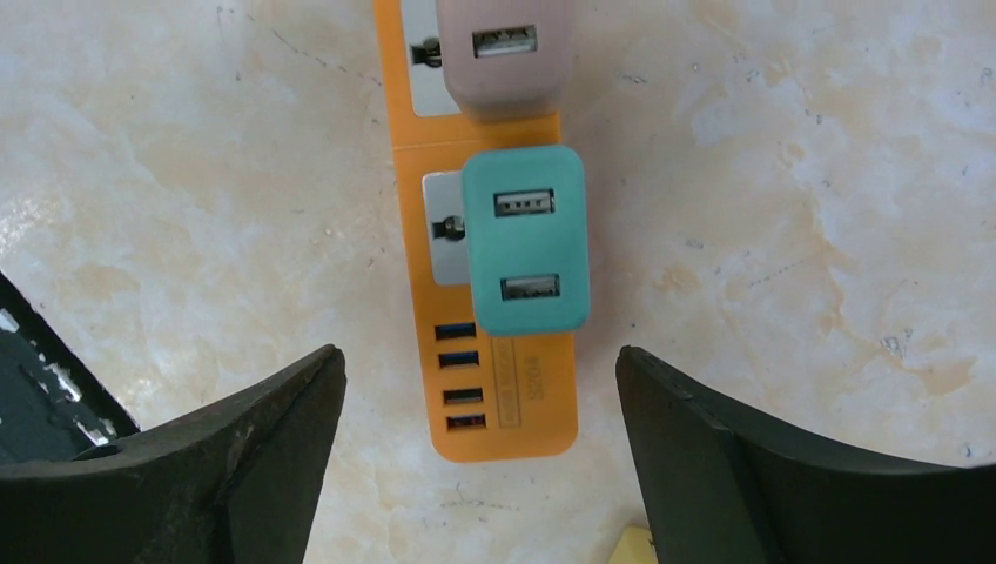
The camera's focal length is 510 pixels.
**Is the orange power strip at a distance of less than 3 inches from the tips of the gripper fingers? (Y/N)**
Y

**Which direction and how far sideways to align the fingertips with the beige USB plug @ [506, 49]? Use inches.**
0.2 inches to the right to line up with the beige USB plug @ [506, 49].

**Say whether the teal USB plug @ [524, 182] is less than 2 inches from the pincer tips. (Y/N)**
N

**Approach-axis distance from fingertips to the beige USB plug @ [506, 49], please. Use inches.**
Something like 0.7 inches.

